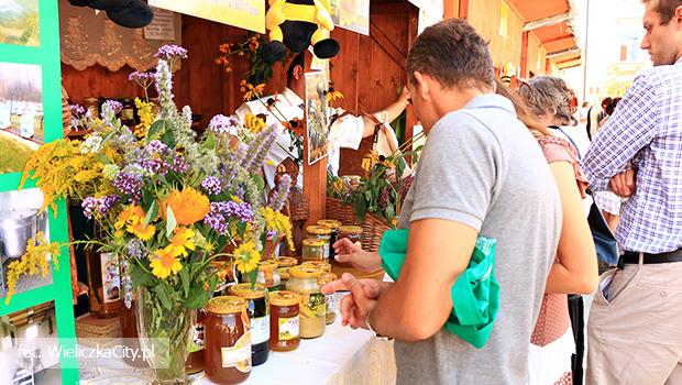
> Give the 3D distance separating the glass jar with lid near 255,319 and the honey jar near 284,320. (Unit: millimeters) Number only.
99
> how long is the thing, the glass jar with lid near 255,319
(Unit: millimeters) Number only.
153
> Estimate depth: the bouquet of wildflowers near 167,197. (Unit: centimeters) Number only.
139.1
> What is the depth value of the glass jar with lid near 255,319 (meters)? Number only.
1.624
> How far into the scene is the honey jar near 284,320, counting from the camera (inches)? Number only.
67.3
